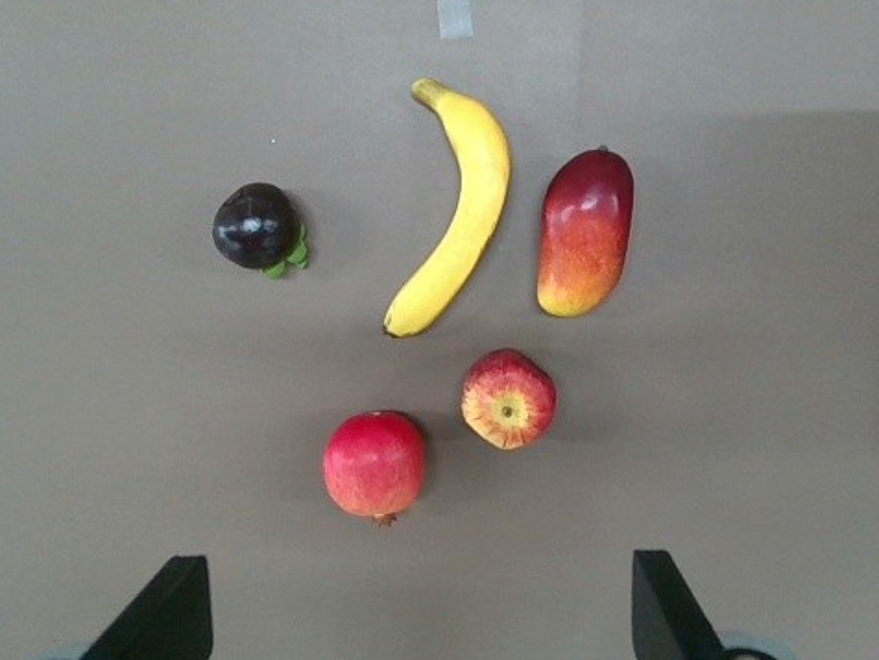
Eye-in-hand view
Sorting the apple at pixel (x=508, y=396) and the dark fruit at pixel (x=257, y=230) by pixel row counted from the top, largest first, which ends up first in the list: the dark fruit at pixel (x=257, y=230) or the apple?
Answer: The apple
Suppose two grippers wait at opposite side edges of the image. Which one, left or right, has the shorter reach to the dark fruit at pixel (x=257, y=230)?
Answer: Left
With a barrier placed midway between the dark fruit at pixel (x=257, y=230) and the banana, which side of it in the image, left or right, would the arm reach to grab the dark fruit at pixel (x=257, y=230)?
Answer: Left
